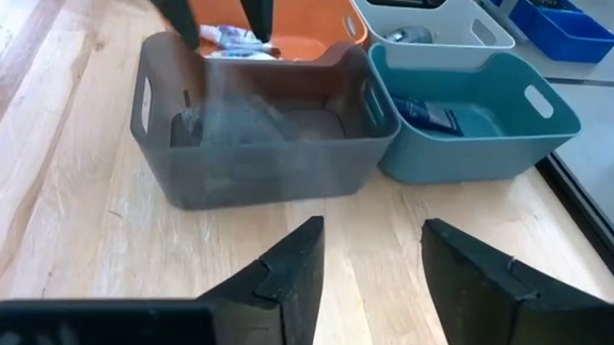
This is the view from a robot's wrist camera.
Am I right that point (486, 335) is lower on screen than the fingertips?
Yes.

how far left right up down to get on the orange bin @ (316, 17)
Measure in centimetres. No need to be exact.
Move 4 cm to the left and 8 cm up.

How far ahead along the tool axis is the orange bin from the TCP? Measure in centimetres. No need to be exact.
39 cm ahead.

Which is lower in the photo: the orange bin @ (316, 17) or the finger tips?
In the photo, the finger tips appear lower than the orange bin @ (316, 17).

